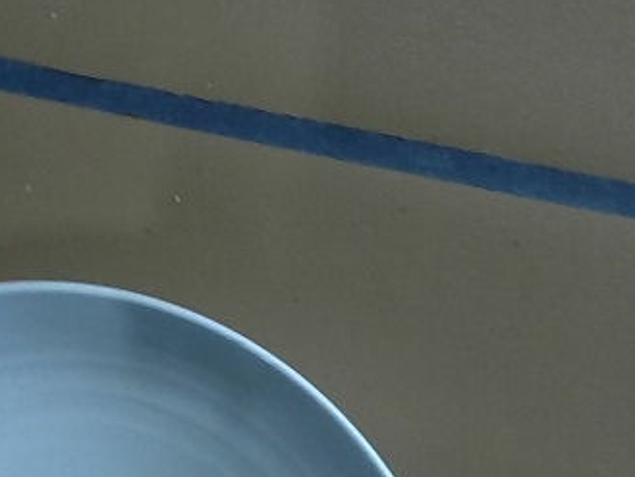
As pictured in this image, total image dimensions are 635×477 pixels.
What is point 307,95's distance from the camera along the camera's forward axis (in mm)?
270

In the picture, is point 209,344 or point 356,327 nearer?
point 209,344

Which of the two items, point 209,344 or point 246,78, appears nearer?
point 209,344

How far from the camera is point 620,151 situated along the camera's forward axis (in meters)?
0.263

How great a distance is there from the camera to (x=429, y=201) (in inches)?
10.44

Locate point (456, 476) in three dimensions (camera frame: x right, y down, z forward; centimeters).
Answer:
(4.1, 7.0, 26.0)

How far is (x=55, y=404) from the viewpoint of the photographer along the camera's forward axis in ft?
0.852

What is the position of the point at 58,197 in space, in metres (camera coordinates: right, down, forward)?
(-0.079, -0.012, 0.273)

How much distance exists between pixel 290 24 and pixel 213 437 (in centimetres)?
12.5

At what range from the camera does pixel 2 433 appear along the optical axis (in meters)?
0.260

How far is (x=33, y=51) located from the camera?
0.276 meters

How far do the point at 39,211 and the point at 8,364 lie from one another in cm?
4.8

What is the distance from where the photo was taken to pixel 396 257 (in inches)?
10.44

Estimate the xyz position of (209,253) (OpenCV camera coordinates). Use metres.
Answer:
(-0.033, 0.005, 0.269)

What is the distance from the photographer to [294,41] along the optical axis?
10.67 inches

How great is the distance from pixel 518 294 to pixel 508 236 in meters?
0.017

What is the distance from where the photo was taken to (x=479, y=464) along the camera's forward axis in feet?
0.853

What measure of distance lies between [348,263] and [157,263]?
2.28 inches

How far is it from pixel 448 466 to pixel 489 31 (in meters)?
0.129

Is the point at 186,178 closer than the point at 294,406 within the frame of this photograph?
No

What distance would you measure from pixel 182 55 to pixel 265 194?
50 millimetres
